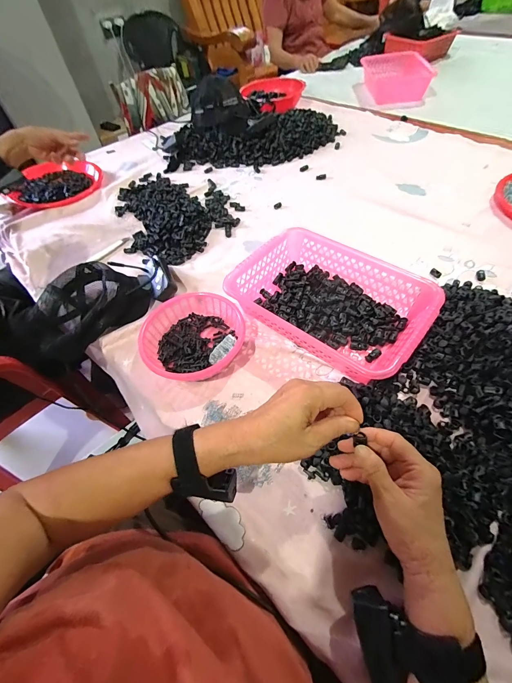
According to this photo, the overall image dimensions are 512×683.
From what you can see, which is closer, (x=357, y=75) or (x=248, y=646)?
(x=248, y=646)

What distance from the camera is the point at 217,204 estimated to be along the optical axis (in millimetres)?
777

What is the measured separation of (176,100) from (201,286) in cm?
134.0

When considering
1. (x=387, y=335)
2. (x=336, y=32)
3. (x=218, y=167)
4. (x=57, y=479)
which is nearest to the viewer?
(x=57, y=479)

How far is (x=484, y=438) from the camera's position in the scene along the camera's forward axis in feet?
1.266

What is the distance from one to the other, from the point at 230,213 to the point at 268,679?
2.616 ft

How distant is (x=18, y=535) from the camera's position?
0.242m

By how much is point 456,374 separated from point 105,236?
31.11 inches

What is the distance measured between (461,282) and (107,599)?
2.232ft

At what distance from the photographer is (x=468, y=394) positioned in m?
0.420

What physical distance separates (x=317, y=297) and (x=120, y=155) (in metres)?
0.941

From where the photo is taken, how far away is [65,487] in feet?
0.897

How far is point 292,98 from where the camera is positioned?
3.517ft

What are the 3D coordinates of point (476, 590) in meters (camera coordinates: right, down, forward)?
(0.230, 0.260, 0.310)

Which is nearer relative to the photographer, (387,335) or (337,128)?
(387,335)

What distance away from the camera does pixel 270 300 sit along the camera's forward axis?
0.556 meters

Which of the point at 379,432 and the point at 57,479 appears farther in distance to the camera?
the point at 379,432

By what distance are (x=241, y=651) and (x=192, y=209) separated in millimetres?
766

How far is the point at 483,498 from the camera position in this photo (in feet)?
1.120

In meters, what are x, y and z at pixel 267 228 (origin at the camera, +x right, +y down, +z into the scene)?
(0.028, -0.269, 0.709)

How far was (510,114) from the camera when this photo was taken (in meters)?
0.996

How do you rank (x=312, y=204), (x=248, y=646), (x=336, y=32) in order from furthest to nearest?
(x=336, y=32), (x=312, y=204), (x=248, y=646)

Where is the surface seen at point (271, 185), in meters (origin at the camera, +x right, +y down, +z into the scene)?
(0.042, -0.432, 0.822)
